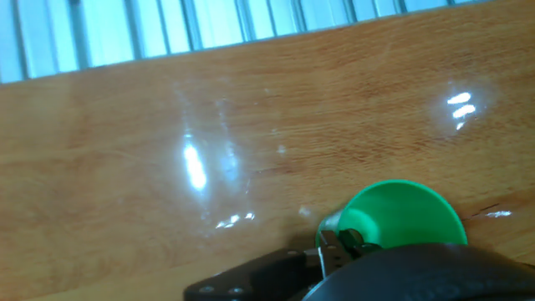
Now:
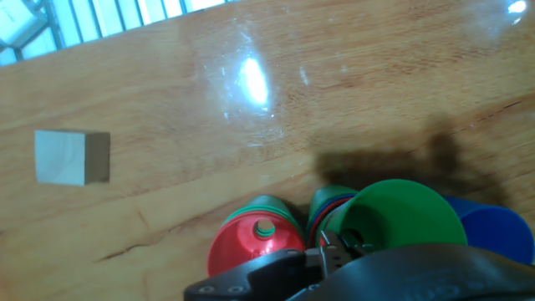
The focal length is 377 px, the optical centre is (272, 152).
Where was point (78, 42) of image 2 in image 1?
out of view
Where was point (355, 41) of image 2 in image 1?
[296, 117]
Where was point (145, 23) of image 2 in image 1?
[28, 77]
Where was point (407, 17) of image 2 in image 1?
[359, 93]
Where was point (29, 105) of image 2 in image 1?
out of view
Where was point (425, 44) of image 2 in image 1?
[380, 127]
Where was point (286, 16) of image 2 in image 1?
[212, 81]
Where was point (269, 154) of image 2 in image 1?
[177, 257]
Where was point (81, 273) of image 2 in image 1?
out of view
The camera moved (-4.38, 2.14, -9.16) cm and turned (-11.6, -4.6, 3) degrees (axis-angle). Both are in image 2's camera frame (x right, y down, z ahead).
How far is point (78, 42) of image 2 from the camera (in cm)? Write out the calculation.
In image 1: out of view, so can't triangulate
Depth by eye ≈ 39.5 cm
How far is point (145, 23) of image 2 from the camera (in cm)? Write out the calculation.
In image 1: (28, 77)
Lens distortion: small
Corrected for the turn = (28, 77) rotated by (11.6, 4.6, -3) degrees = (51, 12)
Parallax in x = 51 - 145 = -94 px
Pixels from centre = 51 - 272 = -221 px
Depth = (focal length × move right - pixels from centre × move ahead) / parallax = (377 × (-4.38) - (-221) × (-9.16)) / (-94) = (-1651.26 - 2024.36) / (-94) = -3675.62 / (-94) = 39.1 cm
